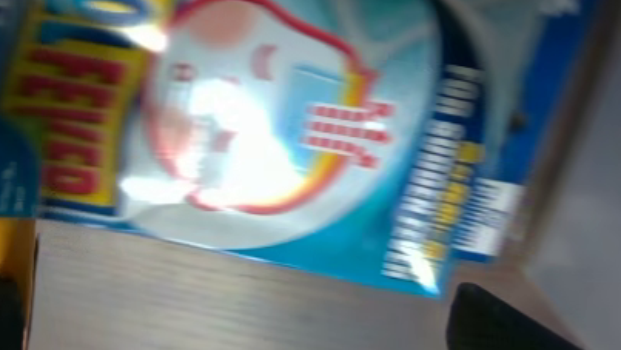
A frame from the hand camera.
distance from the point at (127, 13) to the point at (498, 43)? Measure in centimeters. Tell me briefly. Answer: Estimated: 8.9 cm.
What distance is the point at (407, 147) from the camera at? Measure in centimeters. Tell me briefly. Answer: About 13.3 cm.
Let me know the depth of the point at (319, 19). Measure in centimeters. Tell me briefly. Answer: 11.8 cm.
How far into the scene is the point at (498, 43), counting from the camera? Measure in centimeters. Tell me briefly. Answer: I'd say 12.3 cm.
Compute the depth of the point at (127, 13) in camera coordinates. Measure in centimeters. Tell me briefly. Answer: The depth is 11.3 cm.
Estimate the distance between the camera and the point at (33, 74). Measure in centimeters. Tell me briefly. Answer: 11.8 cm or so.
